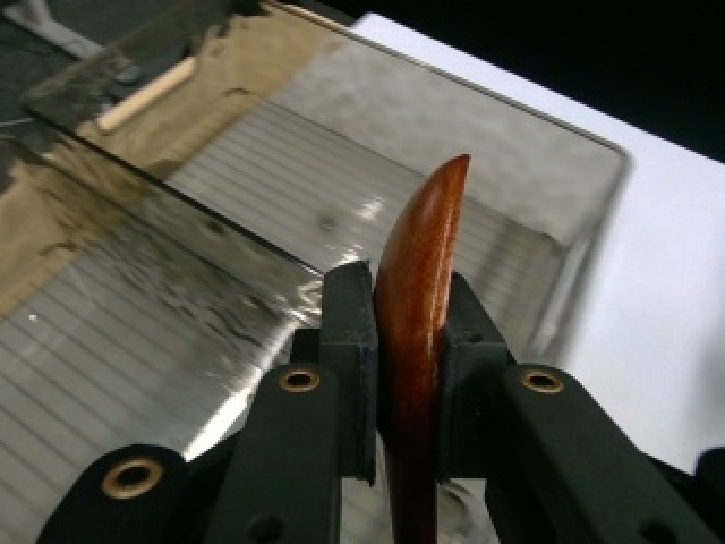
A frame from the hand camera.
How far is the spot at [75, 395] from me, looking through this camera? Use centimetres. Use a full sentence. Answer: The camera depth at the spot at [75, 395] is 22.1 centimeters.
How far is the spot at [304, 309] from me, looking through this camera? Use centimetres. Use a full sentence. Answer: The camera depth at the spot at [304, 309] is 18.5 centimeters.
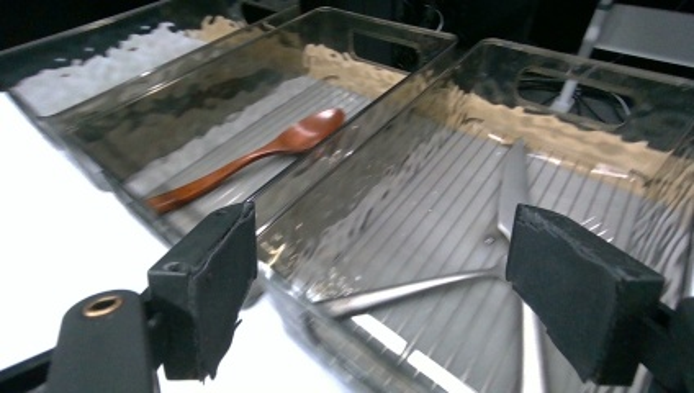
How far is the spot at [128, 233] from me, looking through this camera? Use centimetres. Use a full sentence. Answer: The camera depth at the spot at [128, 233] is 26.9 centimeters.
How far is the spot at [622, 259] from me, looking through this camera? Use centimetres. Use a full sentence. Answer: The camera depth at the spot at [622, 259] is 6.9 centimeters.
